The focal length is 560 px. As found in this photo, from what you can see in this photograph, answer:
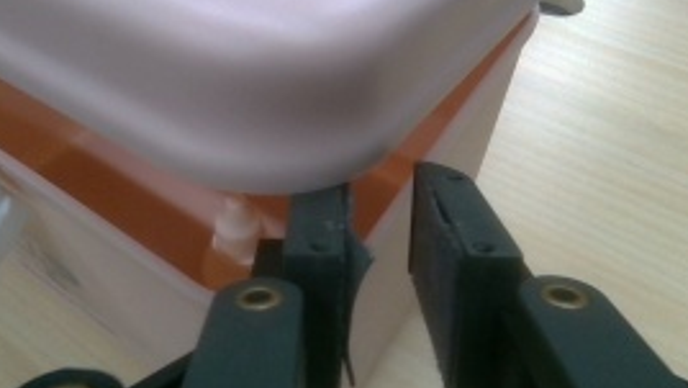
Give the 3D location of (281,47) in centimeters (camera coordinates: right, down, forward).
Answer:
(-0.9, -2.0, 7.7)

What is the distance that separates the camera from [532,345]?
6.6 cm

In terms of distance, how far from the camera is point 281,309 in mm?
67

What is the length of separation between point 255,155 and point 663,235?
271mm

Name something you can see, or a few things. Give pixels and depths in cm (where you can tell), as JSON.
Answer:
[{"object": "lid", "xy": [168, 14], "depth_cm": 7.8}, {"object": "orange band", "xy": [78, 170]}]

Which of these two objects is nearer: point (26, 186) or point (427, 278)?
point (427, 278)

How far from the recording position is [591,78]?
0.367 metres

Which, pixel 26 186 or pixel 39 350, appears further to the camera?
pixel 39 350

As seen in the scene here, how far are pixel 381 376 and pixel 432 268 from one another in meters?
0.160

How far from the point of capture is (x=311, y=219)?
0.083 metres

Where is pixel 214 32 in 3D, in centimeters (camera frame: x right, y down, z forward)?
(-1.8, -2.3, 7.7)

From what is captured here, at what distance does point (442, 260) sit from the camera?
0.082 metres

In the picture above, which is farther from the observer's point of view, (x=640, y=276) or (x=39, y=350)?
(x=640, y=276)

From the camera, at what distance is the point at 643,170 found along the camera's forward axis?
0.316 meters

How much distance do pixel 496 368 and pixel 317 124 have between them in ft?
0.140

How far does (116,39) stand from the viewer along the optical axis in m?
0.082

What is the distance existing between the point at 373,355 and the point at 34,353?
0.142 m

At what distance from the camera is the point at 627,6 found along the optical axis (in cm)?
42.6
